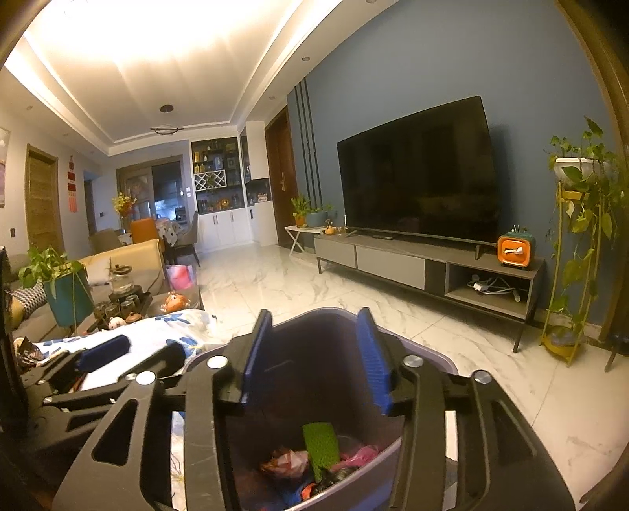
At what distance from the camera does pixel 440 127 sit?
113.5cm

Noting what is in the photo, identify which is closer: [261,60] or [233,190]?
[261,60]

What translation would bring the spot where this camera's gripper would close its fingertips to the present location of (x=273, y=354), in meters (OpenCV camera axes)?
(-0.055, 0.093, 0.177)

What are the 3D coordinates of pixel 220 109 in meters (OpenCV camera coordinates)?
(-1.638, -2.597, 3.447)

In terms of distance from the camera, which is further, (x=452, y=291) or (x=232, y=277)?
(x=232, y=277)

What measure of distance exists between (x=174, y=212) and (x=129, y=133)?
1.887m

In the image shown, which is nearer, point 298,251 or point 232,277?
point 232,277

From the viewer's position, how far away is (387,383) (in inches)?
2.76

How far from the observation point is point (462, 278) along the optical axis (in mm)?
1158

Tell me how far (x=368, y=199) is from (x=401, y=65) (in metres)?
1.156

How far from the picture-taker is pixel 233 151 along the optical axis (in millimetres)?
4455

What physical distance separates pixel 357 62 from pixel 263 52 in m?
1.190

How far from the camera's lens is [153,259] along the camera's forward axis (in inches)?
70.97

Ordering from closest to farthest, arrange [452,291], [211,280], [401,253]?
1. [452,291]
2. [401,253]
3. [211,280]

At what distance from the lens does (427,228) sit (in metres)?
1.449

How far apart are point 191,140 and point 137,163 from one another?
121.4 centimetres

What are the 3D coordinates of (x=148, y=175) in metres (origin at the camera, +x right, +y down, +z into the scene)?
(-3.304, -1.658, 3.837)

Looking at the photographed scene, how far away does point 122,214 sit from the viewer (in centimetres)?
278.4

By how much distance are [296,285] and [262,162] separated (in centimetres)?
294.0

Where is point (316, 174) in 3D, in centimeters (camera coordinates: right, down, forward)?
(2.6, -101.2, 282.4)

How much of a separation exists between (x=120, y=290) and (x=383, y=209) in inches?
69.40

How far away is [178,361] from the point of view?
0.122 metres

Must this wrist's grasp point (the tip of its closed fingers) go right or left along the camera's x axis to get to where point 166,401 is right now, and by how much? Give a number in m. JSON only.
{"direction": "left", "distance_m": 0.050}

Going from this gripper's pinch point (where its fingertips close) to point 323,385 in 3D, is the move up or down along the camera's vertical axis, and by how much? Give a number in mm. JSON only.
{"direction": "down", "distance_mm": 157}

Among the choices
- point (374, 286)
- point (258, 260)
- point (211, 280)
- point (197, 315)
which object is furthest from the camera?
point (258, 260)

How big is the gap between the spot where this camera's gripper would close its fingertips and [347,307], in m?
1.530

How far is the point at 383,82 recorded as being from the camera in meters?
1.544
